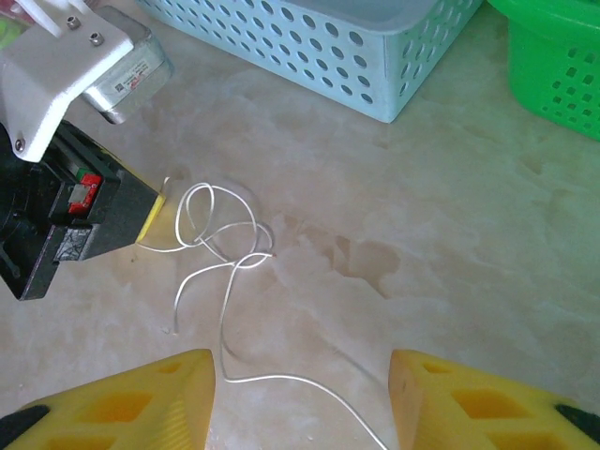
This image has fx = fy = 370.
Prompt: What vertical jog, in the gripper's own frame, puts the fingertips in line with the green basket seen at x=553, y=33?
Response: Up 79 mm.

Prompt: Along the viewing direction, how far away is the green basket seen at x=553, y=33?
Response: 132 mm.

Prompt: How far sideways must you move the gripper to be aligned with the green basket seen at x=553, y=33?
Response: Right 91 mm.

